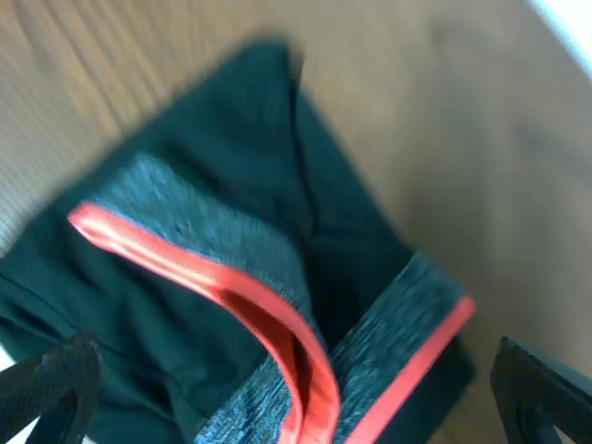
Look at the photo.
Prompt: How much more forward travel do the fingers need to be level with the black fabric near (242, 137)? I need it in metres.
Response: 0.173

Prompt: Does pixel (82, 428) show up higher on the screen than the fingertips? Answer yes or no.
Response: no

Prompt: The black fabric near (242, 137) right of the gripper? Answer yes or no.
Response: no

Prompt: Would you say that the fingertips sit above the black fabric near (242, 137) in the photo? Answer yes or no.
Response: no

